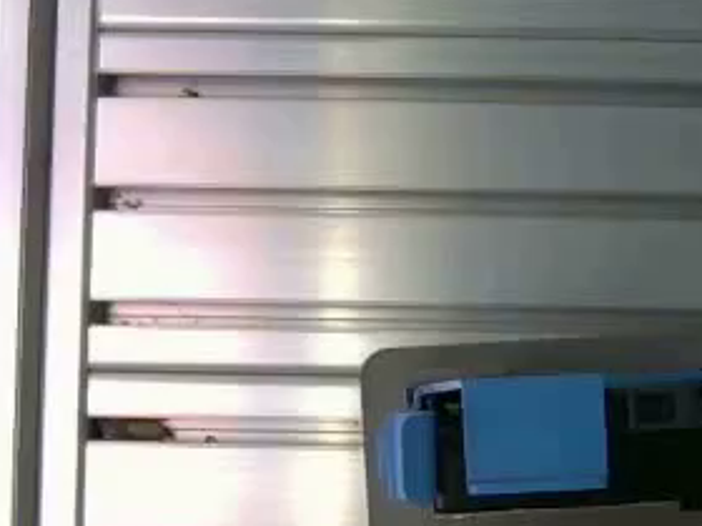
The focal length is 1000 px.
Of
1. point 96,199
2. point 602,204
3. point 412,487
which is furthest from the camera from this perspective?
point 96,199

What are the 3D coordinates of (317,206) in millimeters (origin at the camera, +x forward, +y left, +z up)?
(356, 11, 19)

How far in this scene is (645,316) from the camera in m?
0.333

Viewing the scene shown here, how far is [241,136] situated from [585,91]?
0.398ft

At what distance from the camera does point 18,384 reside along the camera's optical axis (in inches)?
14.00

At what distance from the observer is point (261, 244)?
354 mm

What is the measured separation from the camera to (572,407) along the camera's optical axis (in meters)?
0.177

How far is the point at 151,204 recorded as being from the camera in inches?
14.33

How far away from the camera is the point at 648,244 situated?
0.337 meters

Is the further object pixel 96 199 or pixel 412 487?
pixel 96 199

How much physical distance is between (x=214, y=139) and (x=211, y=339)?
70 millimetres

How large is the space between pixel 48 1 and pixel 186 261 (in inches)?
4.15

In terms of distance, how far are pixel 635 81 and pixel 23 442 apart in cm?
24.7

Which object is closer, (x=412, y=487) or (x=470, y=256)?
(x=412, y=487)

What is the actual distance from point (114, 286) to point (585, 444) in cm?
22.2

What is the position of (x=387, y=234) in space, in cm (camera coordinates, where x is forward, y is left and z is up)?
(34.9, -1.3, 1.0)

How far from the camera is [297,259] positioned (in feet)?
1.154

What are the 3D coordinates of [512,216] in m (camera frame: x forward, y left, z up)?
(0.345, -0.056, 0.016)

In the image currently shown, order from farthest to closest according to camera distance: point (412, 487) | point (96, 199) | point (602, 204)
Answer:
point (96, 199) > point (602, 204) > point (412, 487)

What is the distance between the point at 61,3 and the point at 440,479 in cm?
26.0

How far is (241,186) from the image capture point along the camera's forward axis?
0.358 meters

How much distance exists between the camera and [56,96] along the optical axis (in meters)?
0.369
